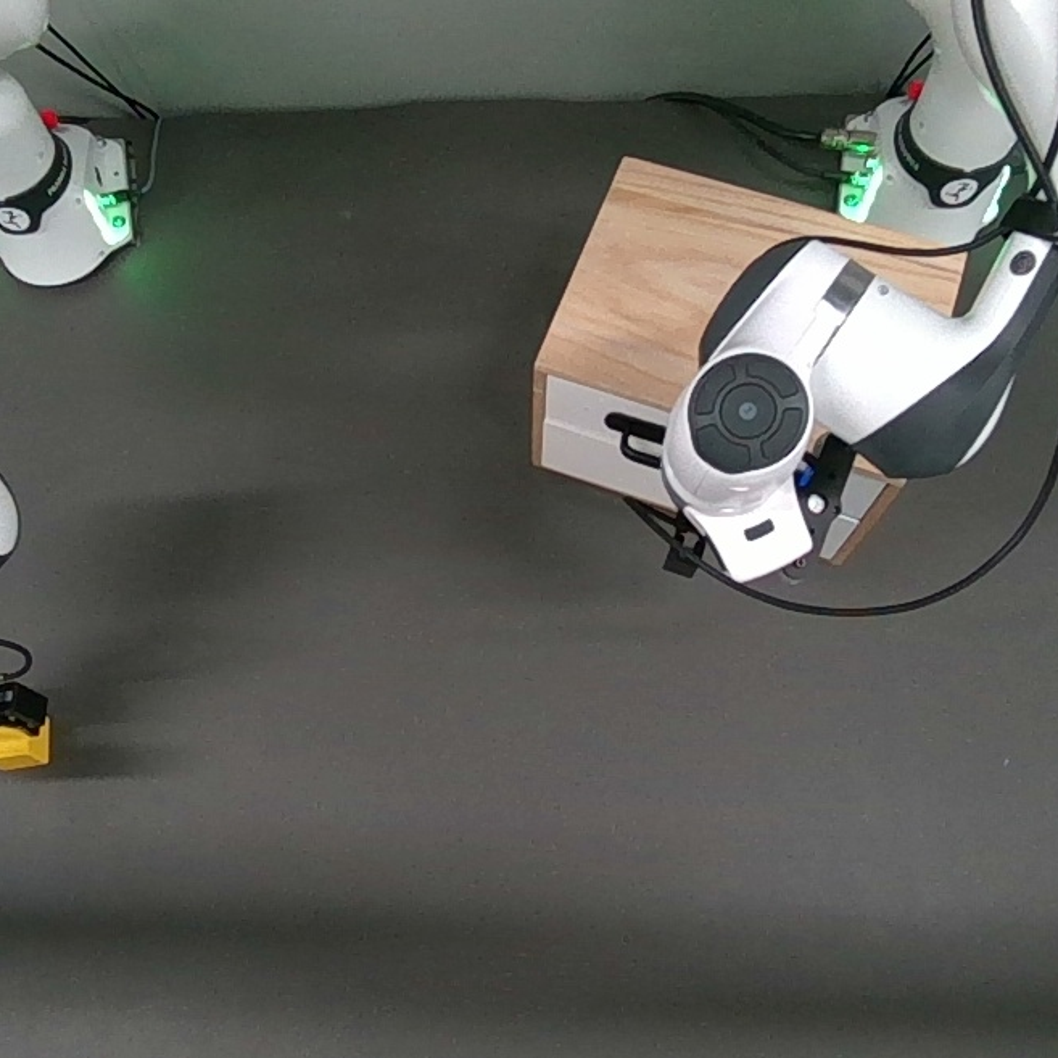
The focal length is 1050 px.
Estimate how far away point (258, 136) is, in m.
1.33
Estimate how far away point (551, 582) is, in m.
1.11
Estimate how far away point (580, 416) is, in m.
1.01
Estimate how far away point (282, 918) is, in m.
1.00
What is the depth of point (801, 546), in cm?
74.1
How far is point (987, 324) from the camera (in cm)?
61.4
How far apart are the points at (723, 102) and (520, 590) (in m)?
0.69
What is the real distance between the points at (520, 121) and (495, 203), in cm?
12.8
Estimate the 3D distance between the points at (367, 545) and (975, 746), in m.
0.65
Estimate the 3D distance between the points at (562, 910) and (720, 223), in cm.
67.2
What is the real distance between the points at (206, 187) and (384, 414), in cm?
39.7
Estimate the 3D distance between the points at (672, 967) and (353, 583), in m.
0.49
